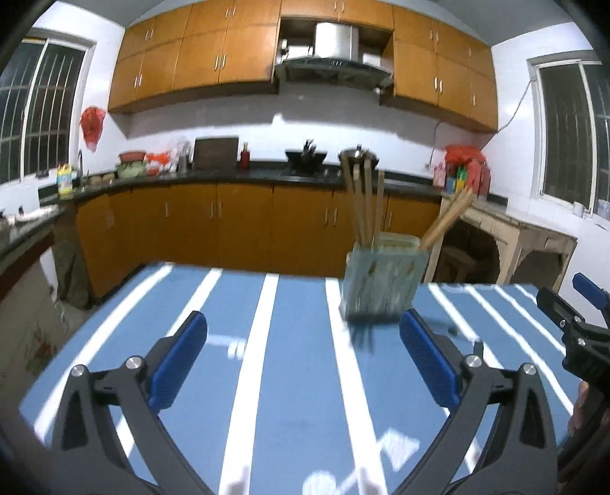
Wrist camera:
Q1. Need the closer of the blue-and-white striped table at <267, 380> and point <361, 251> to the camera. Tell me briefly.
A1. the blue-and-white striped table at <267, 380>

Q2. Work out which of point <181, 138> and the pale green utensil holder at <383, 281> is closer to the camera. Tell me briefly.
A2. The pale green utensil holder at <383, 281> is closer to the camera.

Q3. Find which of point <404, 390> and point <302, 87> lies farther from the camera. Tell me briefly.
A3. The farther one is point <302, 87>.

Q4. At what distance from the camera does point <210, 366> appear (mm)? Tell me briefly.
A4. About 273 millimetres from the camera.

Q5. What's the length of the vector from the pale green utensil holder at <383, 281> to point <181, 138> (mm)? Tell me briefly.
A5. Roughly 2198 millimetres.

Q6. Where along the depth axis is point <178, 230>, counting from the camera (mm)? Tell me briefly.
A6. It's 1549 millimetres away.

